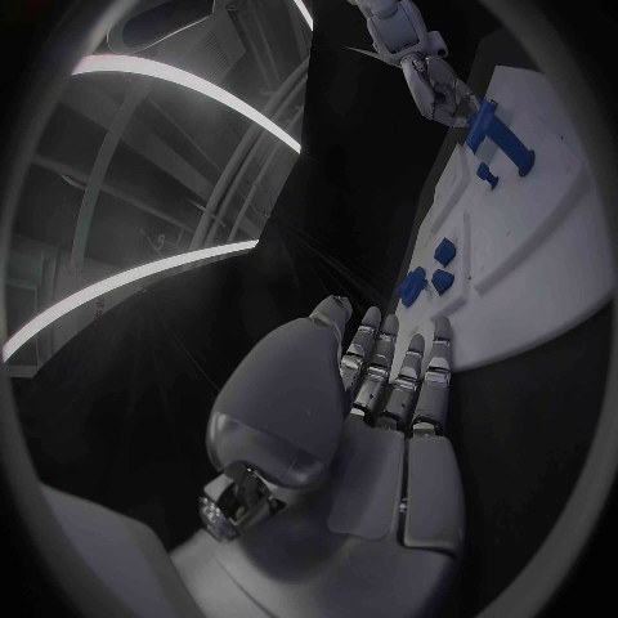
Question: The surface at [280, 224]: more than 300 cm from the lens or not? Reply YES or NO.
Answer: NO.

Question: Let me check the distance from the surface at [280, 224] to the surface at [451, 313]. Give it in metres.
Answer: The distance is about 1.849 m.

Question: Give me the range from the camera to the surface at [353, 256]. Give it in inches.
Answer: The camera is 59.2 in from the surface at [353, 256].

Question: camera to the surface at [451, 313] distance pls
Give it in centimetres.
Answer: About 10.7 cm from the camera.

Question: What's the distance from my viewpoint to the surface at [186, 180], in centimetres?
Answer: Approximately 163.4 cm.

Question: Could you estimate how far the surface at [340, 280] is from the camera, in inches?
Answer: It's roughly 58.2 in from the lens.

